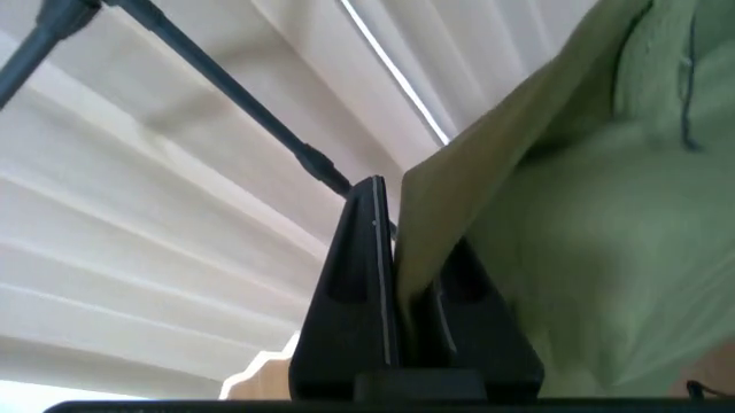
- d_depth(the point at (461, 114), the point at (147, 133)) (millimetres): 152
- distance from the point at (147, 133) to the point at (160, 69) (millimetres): 121
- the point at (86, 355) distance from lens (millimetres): 1025
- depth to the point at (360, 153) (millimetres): 814
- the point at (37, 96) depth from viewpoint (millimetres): 553
